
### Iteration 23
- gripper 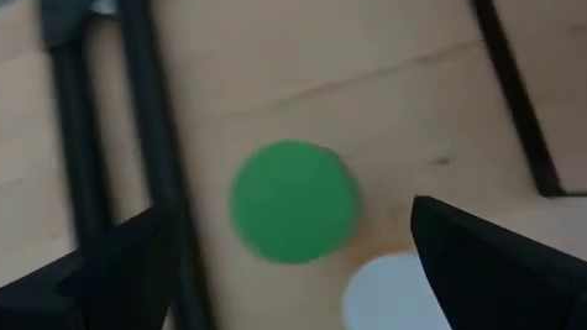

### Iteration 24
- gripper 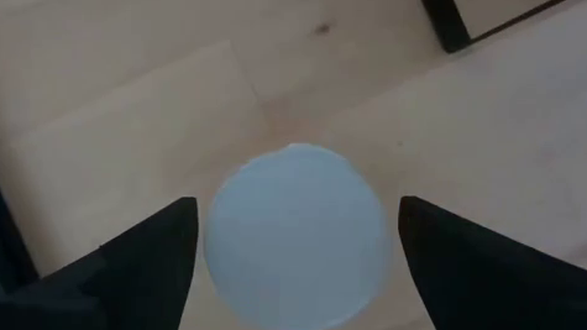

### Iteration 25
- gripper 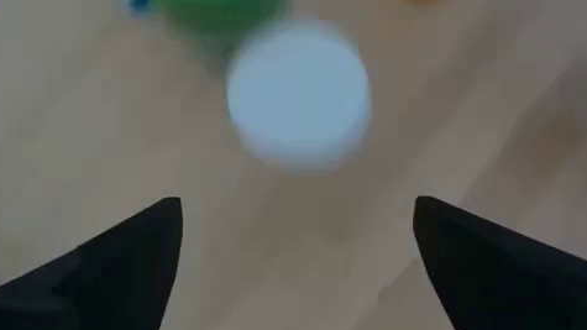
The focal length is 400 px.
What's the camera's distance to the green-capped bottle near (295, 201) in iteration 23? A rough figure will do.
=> 6 inches
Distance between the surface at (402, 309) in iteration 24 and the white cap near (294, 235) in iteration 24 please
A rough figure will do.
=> 4 inches
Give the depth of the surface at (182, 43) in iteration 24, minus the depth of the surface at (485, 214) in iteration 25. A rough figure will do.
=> -7 inches
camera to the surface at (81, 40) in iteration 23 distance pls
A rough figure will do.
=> 10 inches
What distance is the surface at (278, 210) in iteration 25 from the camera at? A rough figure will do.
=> 13 inches
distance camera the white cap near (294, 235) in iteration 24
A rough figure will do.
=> 4 inches
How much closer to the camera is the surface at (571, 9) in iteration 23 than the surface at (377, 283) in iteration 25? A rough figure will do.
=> 4 inches
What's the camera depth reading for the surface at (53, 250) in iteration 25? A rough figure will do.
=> 12 inches
